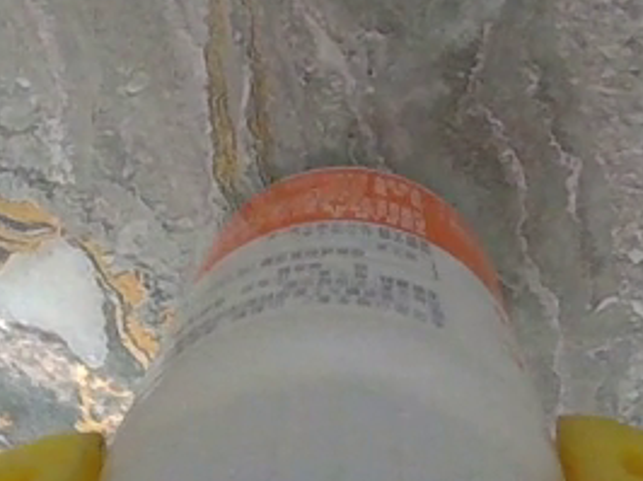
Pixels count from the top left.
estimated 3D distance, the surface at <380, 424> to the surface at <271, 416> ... 8 mm
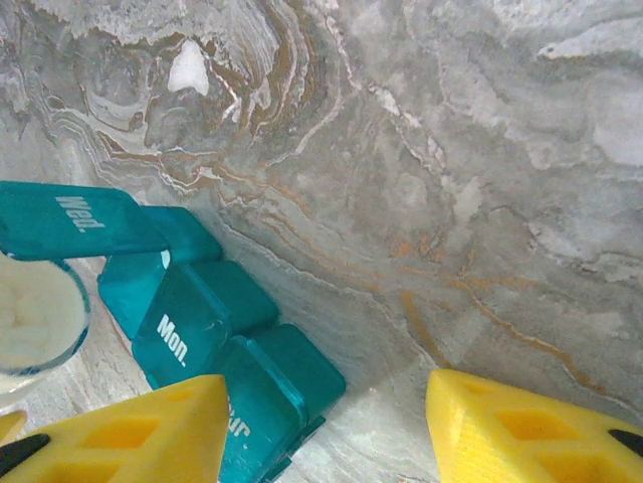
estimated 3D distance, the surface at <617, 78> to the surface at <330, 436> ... 109 mm
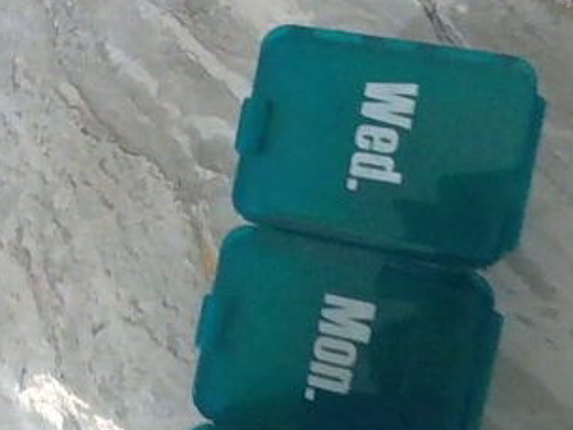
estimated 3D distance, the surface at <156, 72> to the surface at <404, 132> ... 55 mm
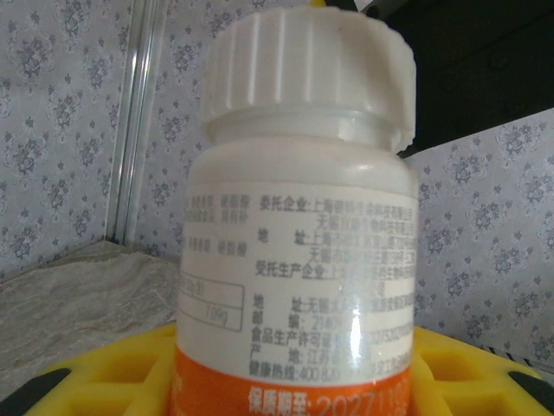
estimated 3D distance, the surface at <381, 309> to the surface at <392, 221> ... 16 mm
